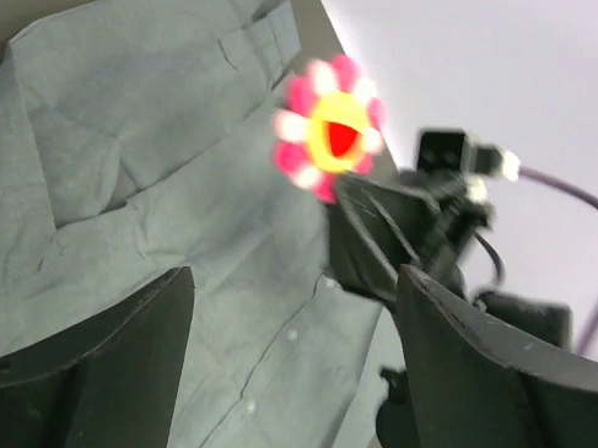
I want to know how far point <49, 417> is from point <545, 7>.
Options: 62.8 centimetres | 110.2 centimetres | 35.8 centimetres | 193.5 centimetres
62.8 centimetres
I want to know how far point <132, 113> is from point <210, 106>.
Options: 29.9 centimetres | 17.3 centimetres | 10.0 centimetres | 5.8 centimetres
10.0 centimetres
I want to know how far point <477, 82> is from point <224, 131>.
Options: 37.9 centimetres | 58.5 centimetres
37.9 centimetres
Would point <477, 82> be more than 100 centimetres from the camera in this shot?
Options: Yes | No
No
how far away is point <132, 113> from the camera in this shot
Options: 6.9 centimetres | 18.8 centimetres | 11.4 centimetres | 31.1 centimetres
31.1 centimetres
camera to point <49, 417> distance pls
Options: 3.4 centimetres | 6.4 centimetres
6.4 centimetres
